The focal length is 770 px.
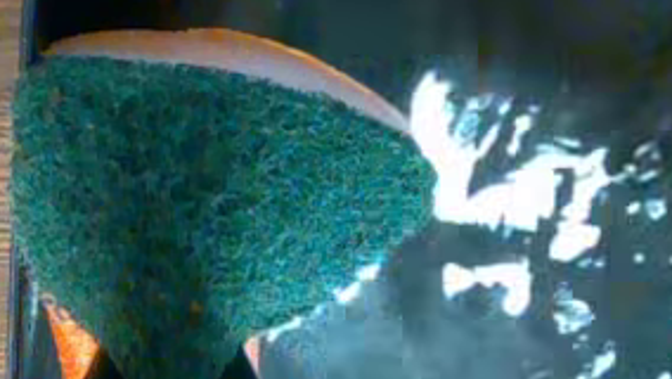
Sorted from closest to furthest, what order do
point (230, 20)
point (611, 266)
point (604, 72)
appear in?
point (230, 20), point (604, 72), point (611, 266)

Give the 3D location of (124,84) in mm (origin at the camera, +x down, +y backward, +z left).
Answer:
(-12, -89, 25)

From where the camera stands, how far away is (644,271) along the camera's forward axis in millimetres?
204

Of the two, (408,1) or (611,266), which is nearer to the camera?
(408,1)

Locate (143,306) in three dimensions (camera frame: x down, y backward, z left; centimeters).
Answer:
(1.3, -8.5, 2.2)

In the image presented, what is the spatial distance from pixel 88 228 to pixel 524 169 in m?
0.109

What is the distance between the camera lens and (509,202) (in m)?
0.175

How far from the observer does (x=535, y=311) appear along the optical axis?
7.80 inches

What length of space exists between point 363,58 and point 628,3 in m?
0.055

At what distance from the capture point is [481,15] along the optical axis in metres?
0.148

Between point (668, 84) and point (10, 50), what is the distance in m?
0.133

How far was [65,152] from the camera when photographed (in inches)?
3.43

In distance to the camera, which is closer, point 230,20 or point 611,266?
point 230,20

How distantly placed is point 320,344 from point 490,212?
0.046 metres

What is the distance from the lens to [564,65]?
0.531ft

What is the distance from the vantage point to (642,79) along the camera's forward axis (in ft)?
0.561

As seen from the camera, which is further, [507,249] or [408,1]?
[507,249]

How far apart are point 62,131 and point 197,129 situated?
0.016m

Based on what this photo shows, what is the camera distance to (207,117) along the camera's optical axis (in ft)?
0.298

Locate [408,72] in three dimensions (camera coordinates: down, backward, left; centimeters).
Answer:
(-2.2, -14.8, -1.3)

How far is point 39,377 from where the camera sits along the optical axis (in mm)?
147

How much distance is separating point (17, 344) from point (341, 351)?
0.072m

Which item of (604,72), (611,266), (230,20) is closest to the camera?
(230,20)
